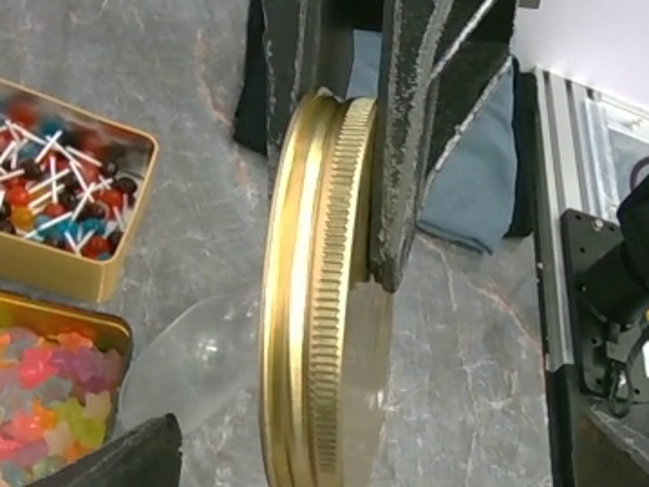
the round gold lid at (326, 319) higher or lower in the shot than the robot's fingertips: higher
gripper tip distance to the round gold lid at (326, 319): 5.0 centimetres
